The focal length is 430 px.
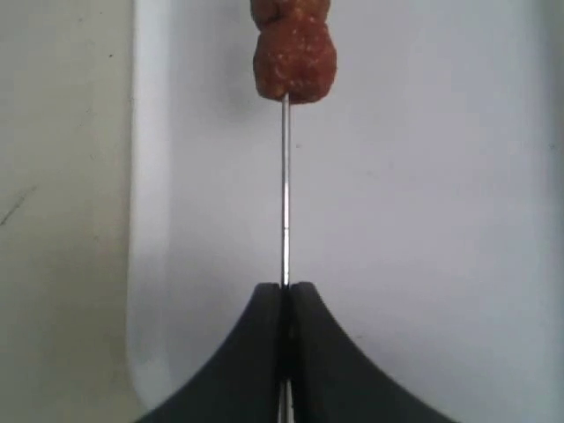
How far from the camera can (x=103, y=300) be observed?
235mm

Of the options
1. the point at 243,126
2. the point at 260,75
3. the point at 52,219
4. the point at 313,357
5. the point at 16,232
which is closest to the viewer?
the point at 313,357

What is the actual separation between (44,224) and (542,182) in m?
0.270

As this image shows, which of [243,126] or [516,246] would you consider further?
[243,126]

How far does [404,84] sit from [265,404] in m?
0.118

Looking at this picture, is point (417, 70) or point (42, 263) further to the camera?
point (42, 263)

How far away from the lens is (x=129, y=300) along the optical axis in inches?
8.13

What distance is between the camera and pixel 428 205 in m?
0.141

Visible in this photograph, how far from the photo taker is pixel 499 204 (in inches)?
5.09

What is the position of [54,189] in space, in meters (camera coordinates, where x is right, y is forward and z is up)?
(-0.141, 0.272, 0.003)

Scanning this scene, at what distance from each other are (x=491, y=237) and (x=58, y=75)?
269 mm

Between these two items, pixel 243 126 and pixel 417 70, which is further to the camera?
pixel 243 126

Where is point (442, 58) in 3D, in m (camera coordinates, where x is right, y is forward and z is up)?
(0.053, 0.143, 0.044)

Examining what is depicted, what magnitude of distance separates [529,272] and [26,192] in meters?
0.292

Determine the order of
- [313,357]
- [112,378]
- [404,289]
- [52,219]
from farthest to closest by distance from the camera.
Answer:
[52,219] > [112,378] > [404,289] > [313,357]

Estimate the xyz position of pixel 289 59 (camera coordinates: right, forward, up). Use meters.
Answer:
(0.002, 0.104, 0.032)

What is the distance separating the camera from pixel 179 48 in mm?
215

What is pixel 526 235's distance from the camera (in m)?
0.125

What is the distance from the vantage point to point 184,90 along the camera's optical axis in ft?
0.690

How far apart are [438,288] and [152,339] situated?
132 mm

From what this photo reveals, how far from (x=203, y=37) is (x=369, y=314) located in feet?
0.477

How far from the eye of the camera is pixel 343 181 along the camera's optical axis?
158mm

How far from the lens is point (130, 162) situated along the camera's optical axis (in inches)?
9.15
